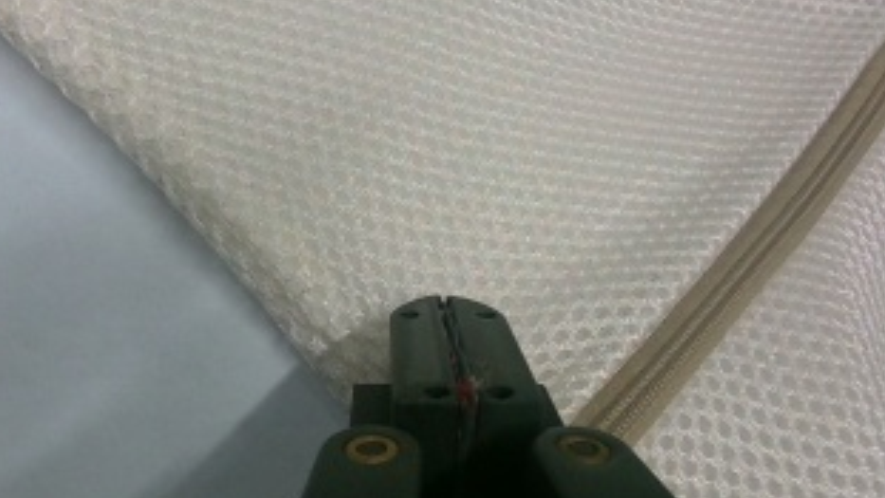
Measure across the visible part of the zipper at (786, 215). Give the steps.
True span ≈ 1.2 cm
Endpoints: (767, 200), (807, 232)
Span in the image = √((807 - 767)² + (232 - 200)²) = 51 px
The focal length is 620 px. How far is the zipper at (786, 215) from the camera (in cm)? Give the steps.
Distance = focal length × true span / span in the image = 620 × 1.2 / 51 = 14.6 cm
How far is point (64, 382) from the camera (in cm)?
10.0
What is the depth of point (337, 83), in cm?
12.6
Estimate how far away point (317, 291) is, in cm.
9.8
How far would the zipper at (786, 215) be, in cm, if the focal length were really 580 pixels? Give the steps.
Distance = focal length × true span / span in the image = 580 × 1.2 / 51 = 13.6 cm
